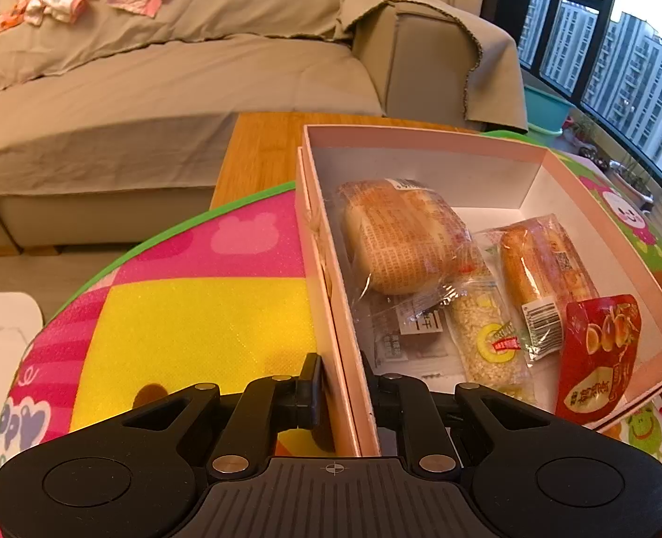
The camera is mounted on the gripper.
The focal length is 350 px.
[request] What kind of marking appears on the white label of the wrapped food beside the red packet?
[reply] The white label bears a black barcode.
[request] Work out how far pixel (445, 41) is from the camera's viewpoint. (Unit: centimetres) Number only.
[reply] 52.9
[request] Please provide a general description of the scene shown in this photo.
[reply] An open box holding several packaged foods stands on a brightly coloured surface, with a black gripper in the foreground closed around one of its walls. Behind it is a sofa draped with fabric covers. Tall buildings are visible through the windows at the upper right.
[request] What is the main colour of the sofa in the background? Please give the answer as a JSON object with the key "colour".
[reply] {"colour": "beige"}
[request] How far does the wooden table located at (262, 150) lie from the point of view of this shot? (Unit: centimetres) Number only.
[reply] 32.5
